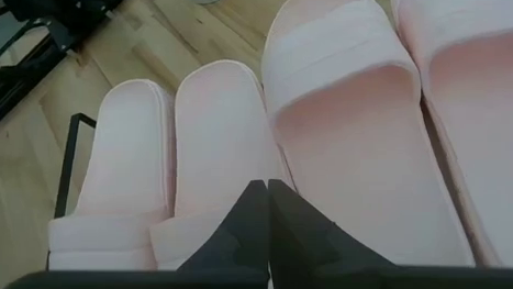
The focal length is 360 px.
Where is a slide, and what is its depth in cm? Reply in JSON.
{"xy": [338, 67], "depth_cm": 21.0}
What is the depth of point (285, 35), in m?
0.26
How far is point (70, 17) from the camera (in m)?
0.66
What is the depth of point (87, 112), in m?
0.62
